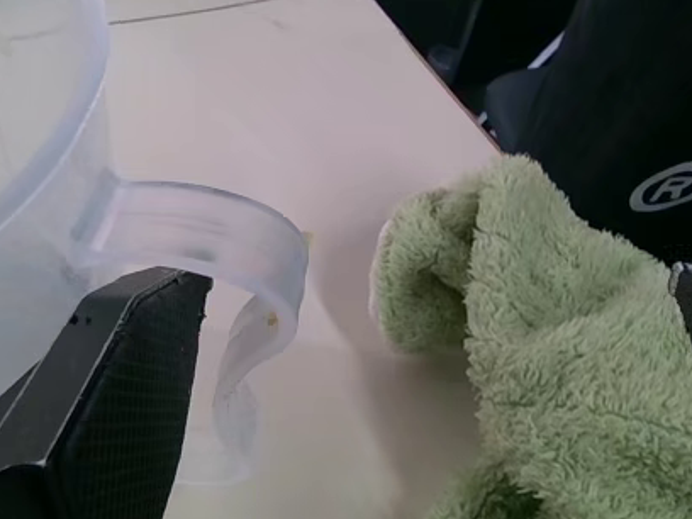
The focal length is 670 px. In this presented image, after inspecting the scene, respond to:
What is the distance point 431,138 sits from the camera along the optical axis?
0.805ft

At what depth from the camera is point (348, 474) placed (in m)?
0.16

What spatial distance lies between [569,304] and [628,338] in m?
0.02

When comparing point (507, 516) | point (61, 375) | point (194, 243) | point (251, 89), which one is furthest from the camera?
point (251, 89)

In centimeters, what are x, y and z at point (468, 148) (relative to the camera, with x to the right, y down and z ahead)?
(4.5, -4.1, 24.6)

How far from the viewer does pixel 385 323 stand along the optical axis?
0.17m

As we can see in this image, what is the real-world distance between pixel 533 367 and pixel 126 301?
0.273 feet

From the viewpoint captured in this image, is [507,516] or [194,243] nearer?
[194,243]

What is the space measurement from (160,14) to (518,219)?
0.588 feet

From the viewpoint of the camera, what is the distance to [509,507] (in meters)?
0.15

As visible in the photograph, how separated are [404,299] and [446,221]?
2.2cm

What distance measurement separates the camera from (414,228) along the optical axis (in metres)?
0.16

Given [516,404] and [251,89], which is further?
[251,89]

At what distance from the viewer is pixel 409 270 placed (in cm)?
16.6

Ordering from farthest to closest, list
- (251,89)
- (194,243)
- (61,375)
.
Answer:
(251,89)
(194,243)
(61,375)

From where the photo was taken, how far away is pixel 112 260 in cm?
10.0

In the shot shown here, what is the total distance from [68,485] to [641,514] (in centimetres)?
9.8

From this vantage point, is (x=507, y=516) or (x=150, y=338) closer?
(x=150, y=338)

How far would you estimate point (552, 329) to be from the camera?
137 mm

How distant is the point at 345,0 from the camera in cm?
28.8

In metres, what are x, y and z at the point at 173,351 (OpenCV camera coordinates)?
(-0.022, 0.012, 0.085)

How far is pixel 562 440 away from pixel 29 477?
0.306ft

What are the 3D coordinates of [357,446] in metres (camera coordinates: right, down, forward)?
(0.003, 0.046, 0.165)
